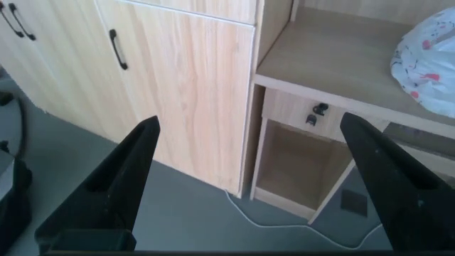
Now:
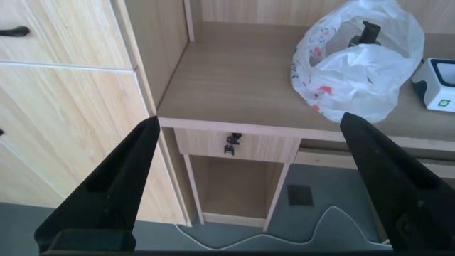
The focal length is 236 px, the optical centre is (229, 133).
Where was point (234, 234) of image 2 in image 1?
[279, 217]
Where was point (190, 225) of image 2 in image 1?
[239, 197]
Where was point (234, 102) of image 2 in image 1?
[328, 76]
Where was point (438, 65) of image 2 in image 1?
out of view
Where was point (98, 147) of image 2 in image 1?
[193, 95]
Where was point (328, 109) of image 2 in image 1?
[428, 97]
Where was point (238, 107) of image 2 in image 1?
[331, 81]
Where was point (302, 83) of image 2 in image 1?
[404, 70]
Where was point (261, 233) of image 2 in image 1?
[305, 225]
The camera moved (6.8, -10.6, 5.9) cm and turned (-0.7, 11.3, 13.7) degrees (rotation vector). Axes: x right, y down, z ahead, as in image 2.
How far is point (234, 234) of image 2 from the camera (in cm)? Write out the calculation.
Same point in image 1: (279, 217)
Lens distortion: small
Without the rotation = (279, 217) rotated by (0.7, -11.3, -13.7) degrees = (249, 203)
Parallax in y = 203 - 234 = -31 px
Pixels from centre = 203 - 133 = 70 px
Depth = (focal length * move down - pixels from centre * move ahead) / parallax = (236 * (-10.6) - 70 * 5.9) / (-31) = (-2501.6 - 413) / (-31) = -2914.6 / (-31) = 94.0 cm
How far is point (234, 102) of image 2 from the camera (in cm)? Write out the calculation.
Same point in image 1: (328, 76)
Lens distortion: small
Without the rotation = (328, 76) rotated by (0.7, -11.3, -13.7) degrees = (262, 61)
Parallax in y = 61 - 102 = -41 px
Pixels from centre = 61 - 133 = -72 px
Depth = (focal length * move down - pixels from centre * move ahead) / parallax = (236 * (-10.6) - (-72) * 5.9) / (-41) = (-2501.6 - (-424.8)) / (-41) = -2076.8 / (-41) = 50.7 cm
